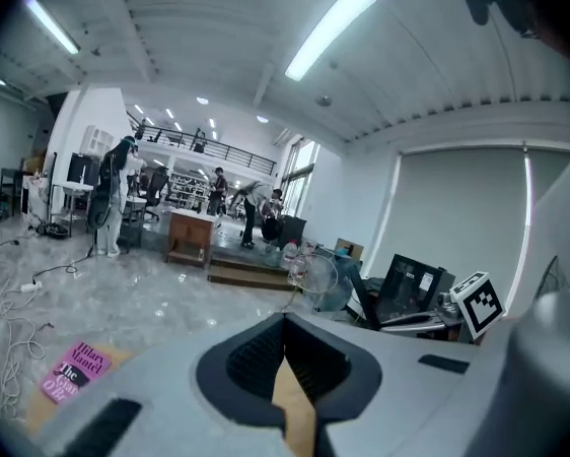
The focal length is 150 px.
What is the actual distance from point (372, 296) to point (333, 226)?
1625 millimetres

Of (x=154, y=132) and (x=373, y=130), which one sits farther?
(x=154, y=132)

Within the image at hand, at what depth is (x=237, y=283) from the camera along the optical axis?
197.8 cm

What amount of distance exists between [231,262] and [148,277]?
3.858ft

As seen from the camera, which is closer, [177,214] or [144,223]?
[177,214]

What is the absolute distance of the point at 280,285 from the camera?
2.232 m

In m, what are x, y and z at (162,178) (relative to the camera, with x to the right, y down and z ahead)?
(-2.588, -1.107, 2.667)

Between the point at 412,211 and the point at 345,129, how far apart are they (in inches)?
72.17

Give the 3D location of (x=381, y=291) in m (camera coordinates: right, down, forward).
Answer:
(0.750, 0.480, 1.009)

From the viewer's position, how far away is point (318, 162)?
3.927 m

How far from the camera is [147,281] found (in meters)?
1.296

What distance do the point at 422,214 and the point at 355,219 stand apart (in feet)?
3.353

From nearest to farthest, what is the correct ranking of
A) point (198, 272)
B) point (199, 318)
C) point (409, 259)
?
1. point (409, 259)
2. point (199, 318)
3. point (198, 272)

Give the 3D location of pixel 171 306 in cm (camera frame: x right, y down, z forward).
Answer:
(-107.4, 72.7, 114.1)

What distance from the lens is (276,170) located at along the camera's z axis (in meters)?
5.949

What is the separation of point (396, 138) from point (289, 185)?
4.555 m

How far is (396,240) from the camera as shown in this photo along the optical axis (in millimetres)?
1844

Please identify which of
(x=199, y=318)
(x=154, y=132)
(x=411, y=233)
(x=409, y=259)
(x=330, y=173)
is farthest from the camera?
(x=154, y=132)

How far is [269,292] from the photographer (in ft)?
6.734

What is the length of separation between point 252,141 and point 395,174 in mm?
4962

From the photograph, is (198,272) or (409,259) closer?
(409,259)

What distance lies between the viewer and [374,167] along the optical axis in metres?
2.255

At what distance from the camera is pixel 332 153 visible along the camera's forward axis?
344.6cm
